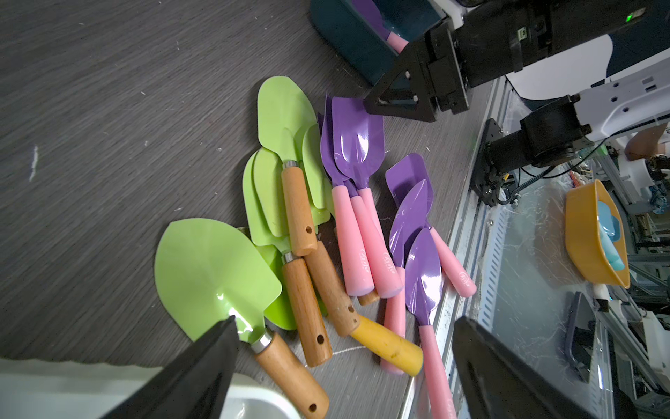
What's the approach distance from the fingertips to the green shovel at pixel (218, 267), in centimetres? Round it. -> 8 centimetres
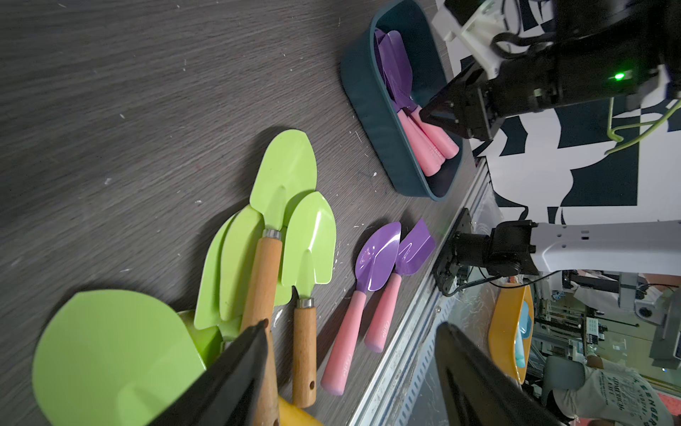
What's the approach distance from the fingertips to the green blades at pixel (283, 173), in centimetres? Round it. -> 16 centimetres
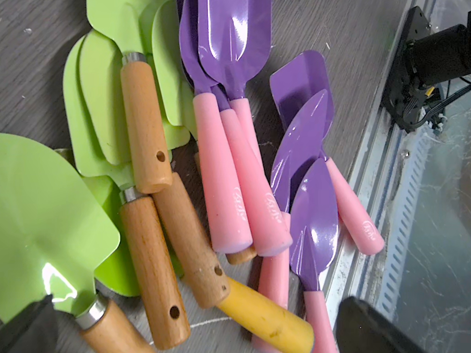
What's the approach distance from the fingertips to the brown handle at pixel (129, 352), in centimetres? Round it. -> 4 centimetres
